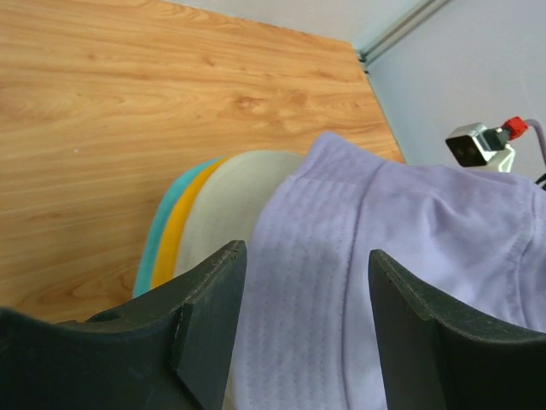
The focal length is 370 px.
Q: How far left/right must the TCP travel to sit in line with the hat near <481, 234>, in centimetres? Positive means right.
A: 8.3
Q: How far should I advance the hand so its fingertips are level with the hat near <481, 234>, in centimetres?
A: 2.3
